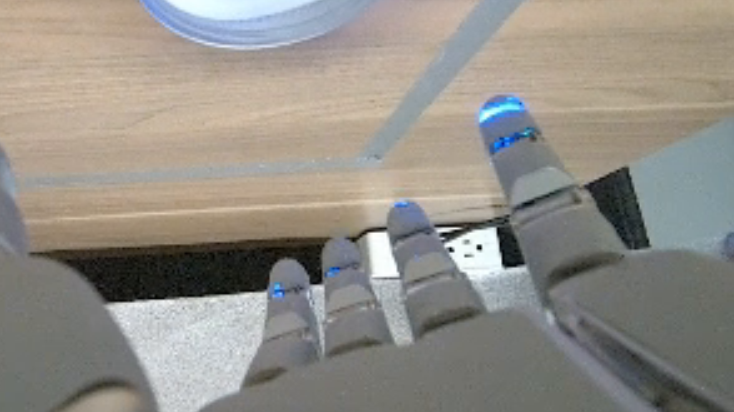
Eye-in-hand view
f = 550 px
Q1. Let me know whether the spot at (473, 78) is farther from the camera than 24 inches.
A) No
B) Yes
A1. A

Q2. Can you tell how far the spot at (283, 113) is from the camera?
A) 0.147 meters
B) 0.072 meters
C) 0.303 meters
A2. C

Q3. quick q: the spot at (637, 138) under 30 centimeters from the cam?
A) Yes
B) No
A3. B

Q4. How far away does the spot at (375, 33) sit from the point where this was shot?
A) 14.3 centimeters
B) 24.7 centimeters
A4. B

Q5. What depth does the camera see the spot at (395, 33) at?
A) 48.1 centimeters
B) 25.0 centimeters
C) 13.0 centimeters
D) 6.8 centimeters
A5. B

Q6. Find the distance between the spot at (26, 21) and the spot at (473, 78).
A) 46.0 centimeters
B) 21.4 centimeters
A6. B

